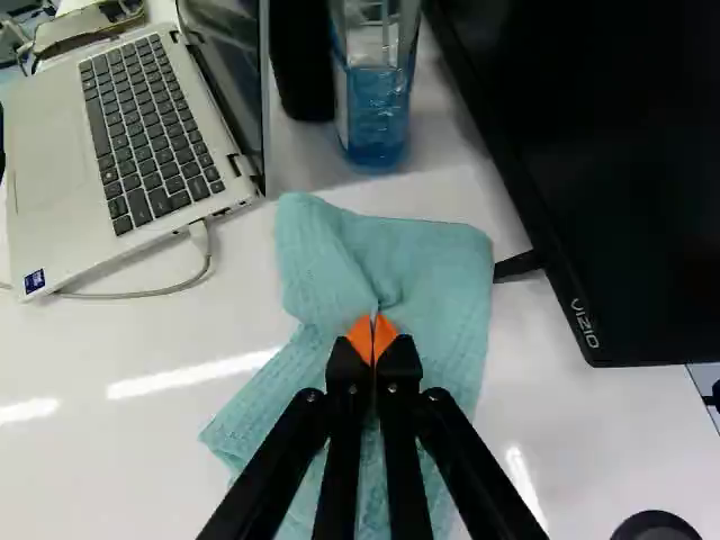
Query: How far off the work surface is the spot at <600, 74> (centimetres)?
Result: Approx. 13.6 cm
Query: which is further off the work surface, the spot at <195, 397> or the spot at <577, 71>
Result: The spot at <577, 71>
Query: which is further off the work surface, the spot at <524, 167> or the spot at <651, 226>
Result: The spot at <651, 226>
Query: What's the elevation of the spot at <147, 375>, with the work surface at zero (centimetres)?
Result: Approx. 0.0 cm
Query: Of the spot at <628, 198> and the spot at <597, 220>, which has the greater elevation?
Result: The spot at <628, 198>
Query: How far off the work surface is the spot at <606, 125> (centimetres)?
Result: Approx. 12.5 cm
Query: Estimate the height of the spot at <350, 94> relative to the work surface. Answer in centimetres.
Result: Approx. 7.2 cm
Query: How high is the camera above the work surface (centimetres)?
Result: Approx. 22.2 cm
